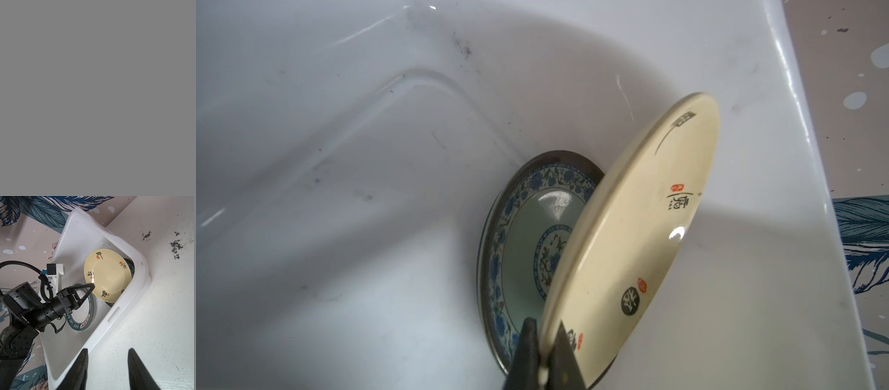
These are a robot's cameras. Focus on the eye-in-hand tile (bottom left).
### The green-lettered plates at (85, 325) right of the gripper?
no

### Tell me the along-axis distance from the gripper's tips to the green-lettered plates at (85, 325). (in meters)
I'd say 0.255 meters.

